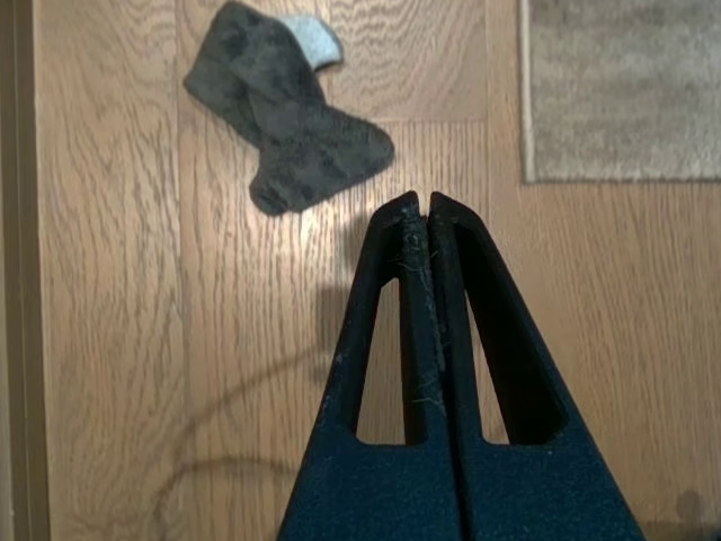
Q1. If I'm looking through this camera, how far away is the surface at 106,157?
A1. 61 centimeters.

Q2. Depth reading at the surface at 512,106?
A2. 61 centimeters.

Q3. Where along the depth axis is the surface at 296,10, counting from the camera?
A3. 60 centimeters.

Q4. i need the depth for the surface at 546,33
A4. 60 centimeters.

Q5. More than 98 centimeters between the camera and the surface at 366,92?
A5. No.

Q6. Compute the depth of the surface at 105,187 in camera coordinates.
A6. 61 centimeters.

